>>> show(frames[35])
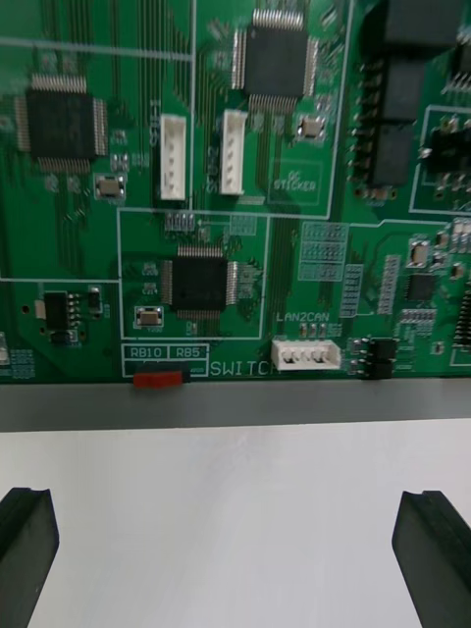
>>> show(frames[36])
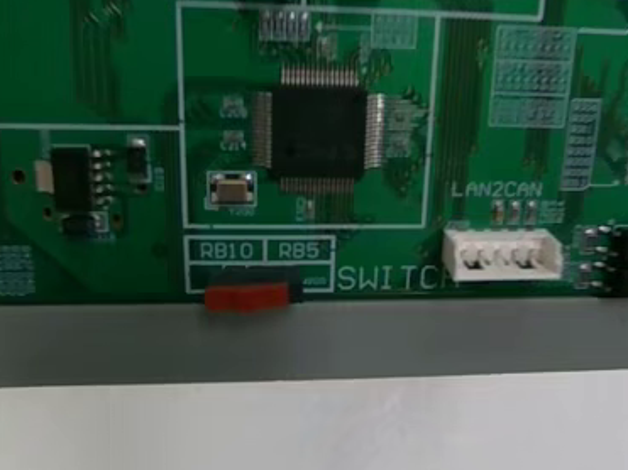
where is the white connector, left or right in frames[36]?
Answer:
right
